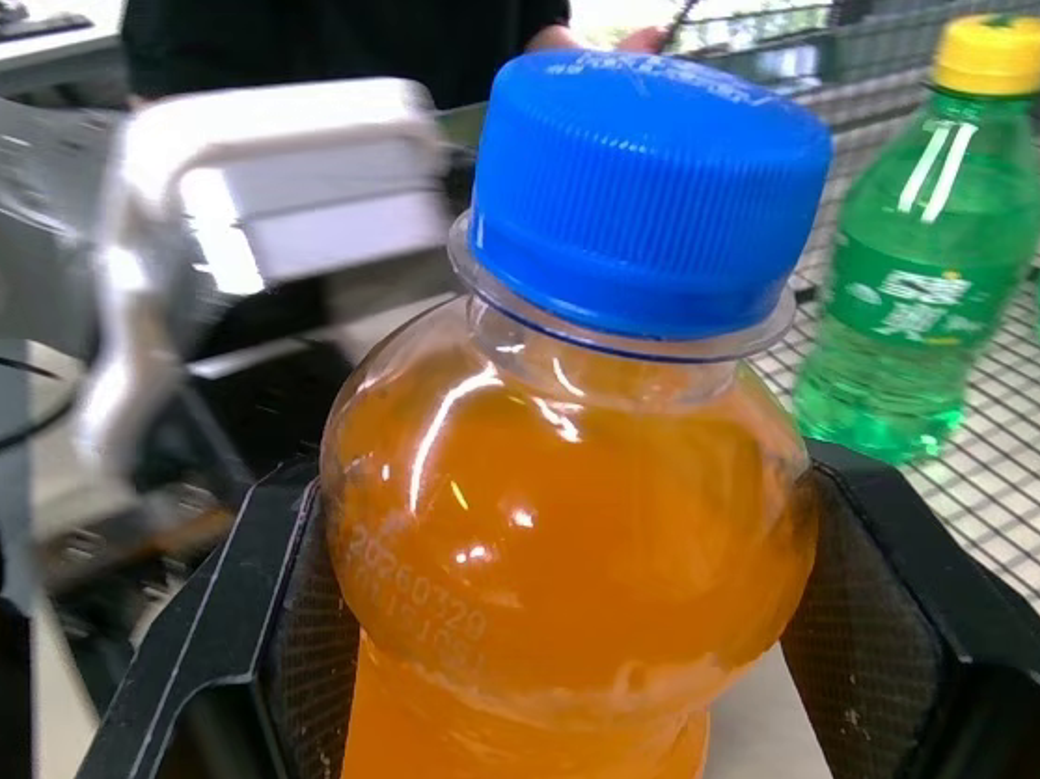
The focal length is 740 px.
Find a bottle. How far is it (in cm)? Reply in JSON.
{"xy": [571, 498], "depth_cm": 6.6}
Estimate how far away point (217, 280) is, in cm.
9.8
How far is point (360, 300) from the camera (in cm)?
11.5
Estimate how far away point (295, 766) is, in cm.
6.4
